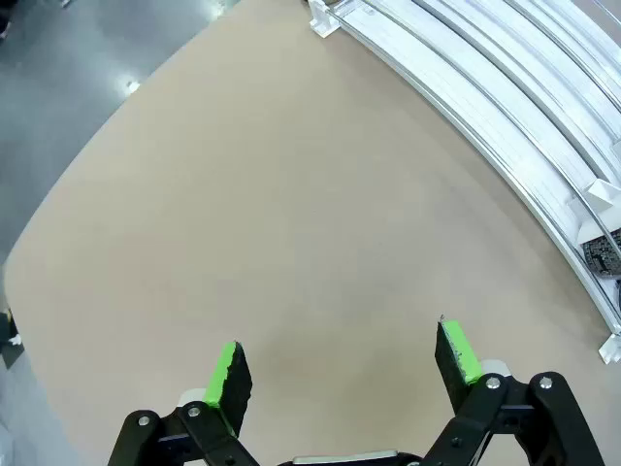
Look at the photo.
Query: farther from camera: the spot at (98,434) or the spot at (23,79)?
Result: spot at (23,79)
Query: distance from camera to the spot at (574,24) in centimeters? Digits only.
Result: 22.0
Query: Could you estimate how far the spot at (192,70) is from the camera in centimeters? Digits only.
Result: 29.4
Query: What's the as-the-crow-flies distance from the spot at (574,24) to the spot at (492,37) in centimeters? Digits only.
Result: 10.6
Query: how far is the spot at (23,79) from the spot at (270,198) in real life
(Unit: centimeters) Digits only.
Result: 273.5
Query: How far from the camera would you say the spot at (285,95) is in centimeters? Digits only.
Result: 27.1
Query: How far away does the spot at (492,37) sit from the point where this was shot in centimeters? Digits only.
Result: 23.6
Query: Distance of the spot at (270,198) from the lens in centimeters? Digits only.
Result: 26.4
